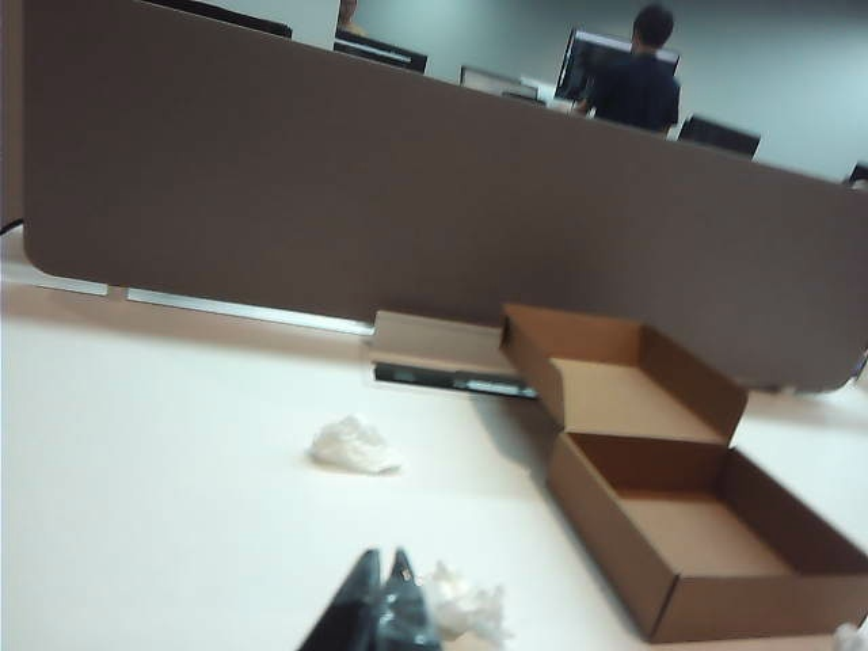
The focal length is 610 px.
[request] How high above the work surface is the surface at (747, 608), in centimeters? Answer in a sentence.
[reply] Measured up from the work surface, the surface at (747, 608) is at 3.2 centimeters.
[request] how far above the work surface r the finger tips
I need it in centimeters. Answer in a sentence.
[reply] To bring its tips level with the work surface, the hand must descend 25.2 centimeters.
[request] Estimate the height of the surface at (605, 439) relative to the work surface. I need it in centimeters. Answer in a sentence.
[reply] The surface at (605, 439) is 5.6 centimeters above the work surface.
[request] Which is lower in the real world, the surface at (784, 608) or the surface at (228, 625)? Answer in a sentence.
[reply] The one that's lower is the surface at (228, 625).
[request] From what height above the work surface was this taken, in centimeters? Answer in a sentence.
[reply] The lens's height over the work surface is 32.1 centimeters.
